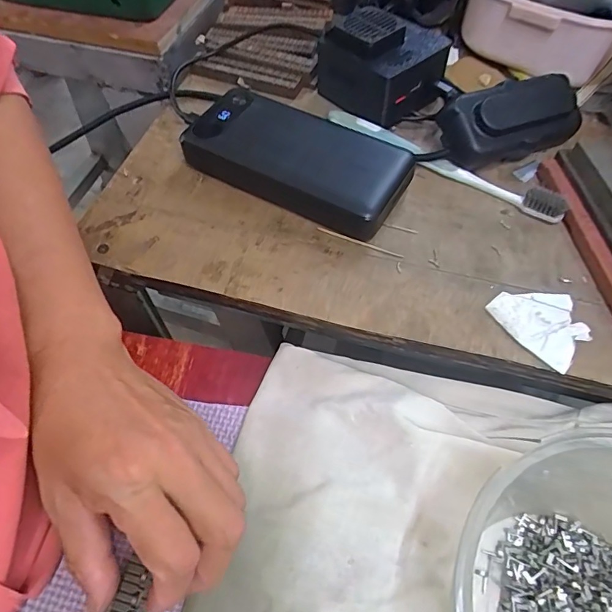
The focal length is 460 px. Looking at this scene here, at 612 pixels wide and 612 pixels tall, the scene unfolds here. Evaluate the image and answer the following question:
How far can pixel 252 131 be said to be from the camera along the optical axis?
326mm

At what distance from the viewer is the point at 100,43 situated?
52.6cm

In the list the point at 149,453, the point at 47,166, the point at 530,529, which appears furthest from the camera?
the point at 47,166

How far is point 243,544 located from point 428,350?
146 millimetres

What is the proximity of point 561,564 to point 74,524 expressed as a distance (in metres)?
0.233

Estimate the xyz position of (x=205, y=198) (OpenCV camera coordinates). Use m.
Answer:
(-0.071, -0.076, 0.327)

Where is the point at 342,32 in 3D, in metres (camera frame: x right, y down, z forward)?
(0.027, -0.200, 0.340)

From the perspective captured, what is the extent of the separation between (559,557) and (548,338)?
11.2 cm

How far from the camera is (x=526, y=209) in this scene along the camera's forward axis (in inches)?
12.31

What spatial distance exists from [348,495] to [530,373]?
0.124m

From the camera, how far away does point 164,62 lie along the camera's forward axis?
0.514 m

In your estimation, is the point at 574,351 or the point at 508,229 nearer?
the point at 574,351

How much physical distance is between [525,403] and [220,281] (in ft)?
0.666

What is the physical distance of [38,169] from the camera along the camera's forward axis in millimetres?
264

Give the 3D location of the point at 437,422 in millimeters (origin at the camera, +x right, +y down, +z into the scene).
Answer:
(72, 64, 256)

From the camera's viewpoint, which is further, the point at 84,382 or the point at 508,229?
the point at 508,229

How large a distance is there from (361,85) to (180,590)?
0.333 meters

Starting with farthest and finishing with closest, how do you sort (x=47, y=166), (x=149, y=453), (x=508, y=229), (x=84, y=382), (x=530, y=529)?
(x=508, y=229) → (x=47, y=166) → (x=530, y=529) → (x=84, y=382) → (x=149, y=453)

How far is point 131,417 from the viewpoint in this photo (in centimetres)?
20.7

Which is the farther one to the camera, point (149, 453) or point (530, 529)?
point (530, 529)

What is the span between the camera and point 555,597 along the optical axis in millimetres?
225

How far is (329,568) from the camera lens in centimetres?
23.0

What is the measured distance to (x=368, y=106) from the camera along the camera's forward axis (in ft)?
1.149
